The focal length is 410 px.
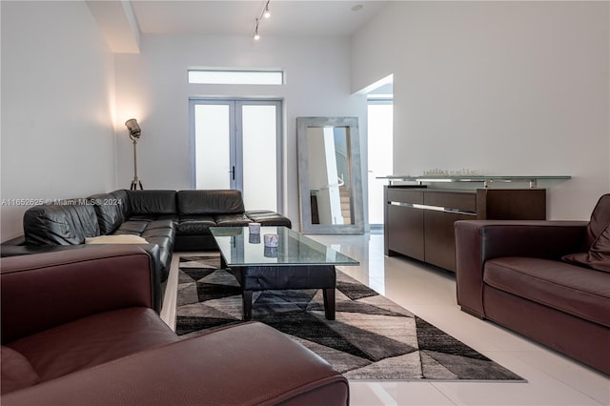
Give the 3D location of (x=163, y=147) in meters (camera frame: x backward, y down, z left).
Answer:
(-6.55, -0.89, 2.25)

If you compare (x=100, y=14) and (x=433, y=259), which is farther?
(x=100, y=14)

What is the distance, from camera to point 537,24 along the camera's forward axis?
3131 mm

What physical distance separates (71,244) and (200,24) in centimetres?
472

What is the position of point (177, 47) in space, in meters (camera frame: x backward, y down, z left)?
(-6.54, -2.47, 2.02)

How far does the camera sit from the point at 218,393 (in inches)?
20.0

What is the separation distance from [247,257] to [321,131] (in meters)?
4.75

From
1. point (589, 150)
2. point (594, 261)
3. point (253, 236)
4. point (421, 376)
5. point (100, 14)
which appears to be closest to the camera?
point (421, 376)

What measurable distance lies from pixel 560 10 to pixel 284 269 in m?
2.66

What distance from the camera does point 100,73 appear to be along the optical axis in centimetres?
526

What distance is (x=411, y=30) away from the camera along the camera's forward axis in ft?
16.3

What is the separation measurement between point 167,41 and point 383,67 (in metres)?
3.42

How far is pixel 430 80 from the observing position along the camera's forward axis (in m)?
4.58

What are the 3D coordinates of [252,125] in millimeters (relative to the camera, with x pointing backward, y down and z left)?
(-7031, -1324, 901)

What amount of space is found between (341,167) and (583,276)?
16.9 ft

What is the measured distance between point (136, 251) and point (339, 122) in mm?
5736

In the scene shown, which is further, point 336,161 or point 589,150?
point 336,161

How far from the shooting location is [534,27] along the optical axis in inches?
124

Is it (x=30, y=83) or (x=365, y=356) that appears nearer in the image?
(x=365, y=356)

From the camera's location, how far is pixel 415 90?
16.1 ft

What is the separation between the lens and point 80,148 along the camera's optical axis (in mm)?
4258

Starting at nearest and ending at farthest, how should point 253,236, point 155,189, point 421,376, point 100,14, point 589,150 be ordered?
point 421,376 → point 589,150 → point 253,236 → point 100,14 → point 155,189

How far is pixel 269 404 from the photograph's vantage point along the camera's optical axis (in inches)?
19.8
